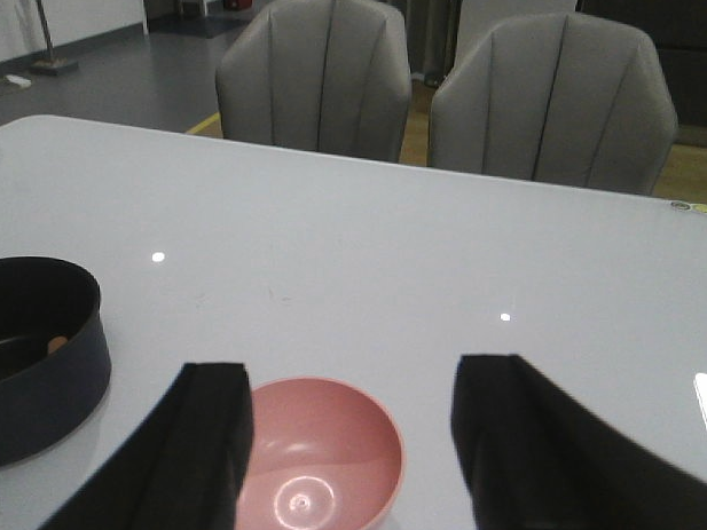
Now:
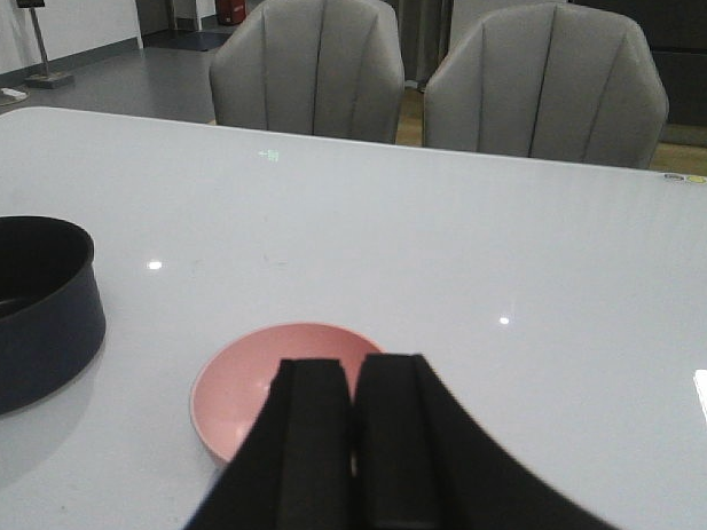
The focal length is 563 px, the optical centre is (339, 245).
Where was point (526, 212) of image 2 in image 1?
[530, 244]
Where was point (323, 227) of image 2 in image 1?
[327, 257]
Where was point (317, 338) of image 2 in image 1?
[320, 394]
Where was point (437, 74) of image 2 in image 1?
[445, 84]
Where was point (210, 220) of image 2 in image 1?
[214, 247]
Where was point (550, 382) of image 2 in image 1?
hidden
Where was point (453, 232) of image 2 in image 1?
[456, 266]
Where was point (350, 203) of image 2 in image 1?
[354, 230]
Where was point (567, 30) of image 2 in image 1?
[578, 42]
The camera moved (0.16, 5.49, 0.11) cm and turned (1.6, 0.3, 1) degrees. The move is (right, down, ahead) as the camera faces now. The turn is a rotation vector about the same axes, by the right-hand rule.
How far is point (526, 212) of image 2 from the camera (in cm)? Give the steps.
Match in image 1: (530, 244)
Lens distortion: small
Without the rotation = (530, 244) rotated by (-1.6, -0.3, -1) degrees = (527, 256)
Parallax in y = 256 - 212 = 44 px
Pixels from centre = 256 - 245 = 11 px
Depth = (focal length * move down - pixels from centre * move ahead) / parallax = (563 * 5.49 - 11 * 0.11) / 44 = (3090.87 - 1.21) / 44 = 3089.66 / 44 = 70.2 cm
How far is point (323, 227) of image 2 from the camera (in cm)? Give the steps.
Match in image 1: (327, 257)
Lens distortion: small
Without the rotation = (327, 257) rotated by (-1.6, -0.3, -1) degrees = (324, 273)
Parallax in y = 273 - 227 = 46 px
Pixels from centre = 273 - 245 = 28 px
Depth = (focal length * move down - pixels from centre * move ahead) / parallax = (563 * 5.49 - 28 * 0.11) / 46 = (3090.87 - 3.08) / 46 = 3087.79 / 46 = 67.1 cm
